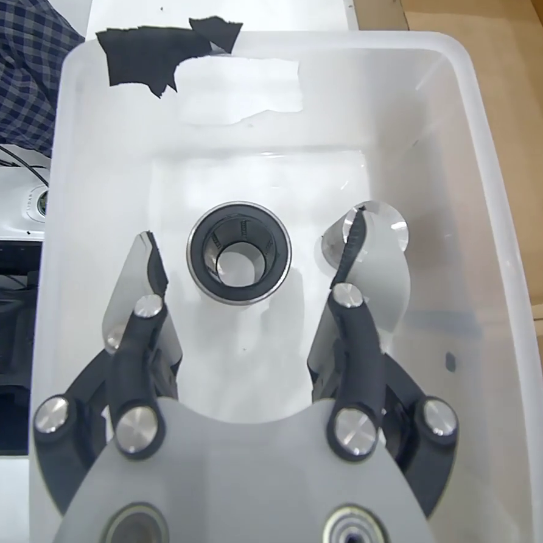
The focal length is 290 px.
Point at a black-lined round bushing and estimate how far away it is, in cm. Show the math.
Position in the image: (235, 222)
Endpoints: (187, 253), (290, 253)
Apparent size = 290 - 187 = 103 px
True size ≈ 5.0 cm
Distance from the camera = focal length · true size / apparent size = 290 · 5.0 / 103 = 14.1 cm
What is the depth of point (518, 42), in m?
0.259
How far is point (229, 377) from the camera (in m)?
0.191
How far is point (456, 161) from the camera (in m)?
0.138
